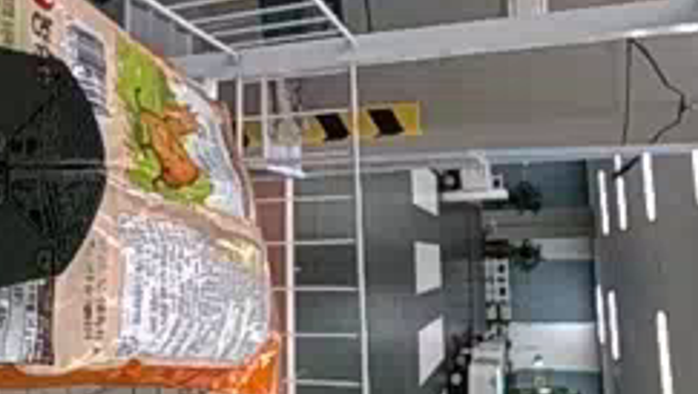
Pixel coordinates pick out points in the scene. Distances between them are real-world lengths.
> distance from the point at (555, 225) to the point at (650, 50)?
About 8.77 meters.
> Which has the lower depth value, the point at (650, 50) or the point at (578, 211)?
The point at (650, 50).
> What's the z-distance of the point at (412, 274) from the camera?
About 6.31 meters.
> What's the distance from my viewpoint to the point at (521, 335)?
About 10.19 meters.
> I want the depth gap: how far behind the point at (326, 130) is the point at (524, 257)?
About 8.19 meters.
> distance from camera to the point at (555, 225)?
About 10.26 meters.
